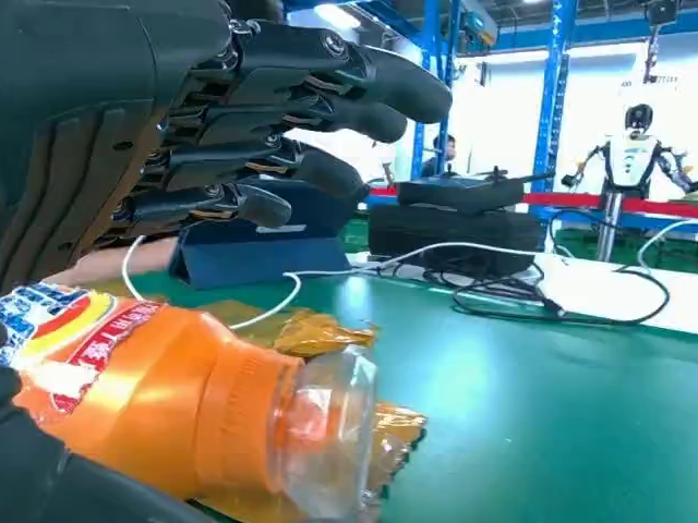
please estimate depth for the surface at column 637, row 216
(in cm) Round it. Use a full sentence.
In camera coordinates, the surface at column 637, row 216 has a depth of 208cm.
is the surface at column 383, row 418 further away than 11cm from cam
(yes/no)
yes
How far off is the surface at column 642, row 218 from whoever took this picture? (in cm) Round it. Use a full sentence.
The surface at column 642, row 218 has a depth from the camera of 208cm.
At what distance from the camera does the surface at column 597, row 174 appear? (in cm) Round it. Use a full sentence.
The estimated depth of the surface at column 597, row 174 from the camera is 449cm.
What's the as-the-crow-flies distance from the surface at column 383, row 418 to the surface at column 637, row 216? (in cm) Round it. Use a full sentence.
In the real scene, the surface at column 383, row 418 and the surface at column 637, row 216 are separated by 222cm, point to point.
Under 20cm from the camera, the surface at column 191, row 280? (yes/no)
no
